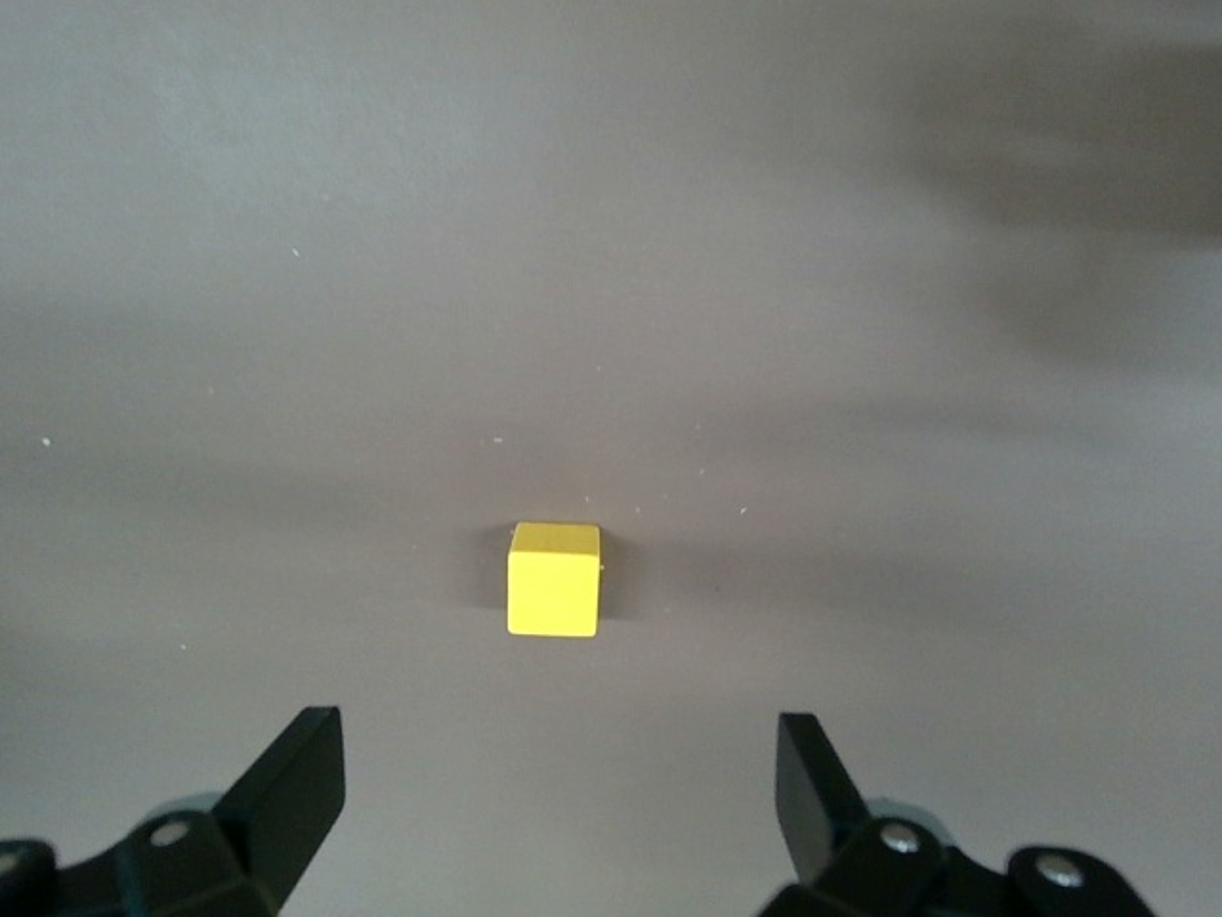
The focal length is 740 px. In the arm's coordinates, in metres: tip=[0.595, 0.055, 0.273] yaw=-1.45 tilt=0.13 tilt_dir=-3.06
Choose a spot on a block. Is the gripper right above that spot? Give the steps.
Block: at (554, 575)
Spot straight below the gripper: (594, 449)
Gap right in the image ≈ -0.021 m
Gap up in the image ≈ -0.060 m
Image right, in the arm's axes = (cos(yaw), sin(yaw)) = (cos(-1.45), sin(-1.45)) = (0.121, -0.993)
Image up, in the arm's axes = (-sin(yaw), cos(yaw)) = (0.993, 0.121)
Move = gap right · image right + gap up · image up = -0.021 · (0.121, -0.993) + (-0.060) · (0.993, 0.121) = (-0.062, 0.014) m
New position = tip + move = (0.595, 0.055) + (-0.062, 0.014) = (0.533, 0.069) m
Distance to move = √((-0.062)² + 0.014²) = 0.064 m
Lined up (within 0.02 m)? 0.064 ≥ 0.02, so no
